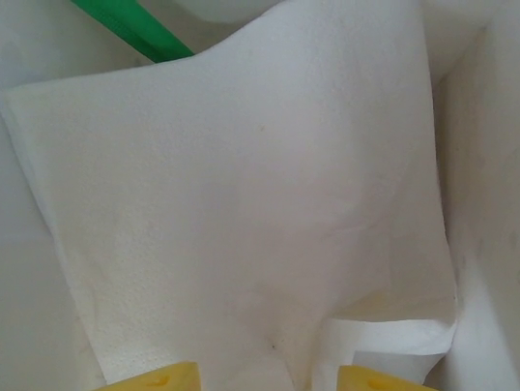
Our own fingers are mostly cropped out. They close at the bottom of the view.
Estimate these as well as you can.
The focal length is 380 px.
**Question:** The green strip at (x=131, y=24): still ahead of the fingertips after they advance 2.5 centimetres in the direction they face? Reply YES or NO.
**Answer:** YES.

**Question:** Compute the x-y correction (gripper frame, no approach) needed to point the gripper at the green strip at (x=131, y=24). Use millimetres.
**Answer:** It's 37 millimetres to the left and 81 millimetres up.

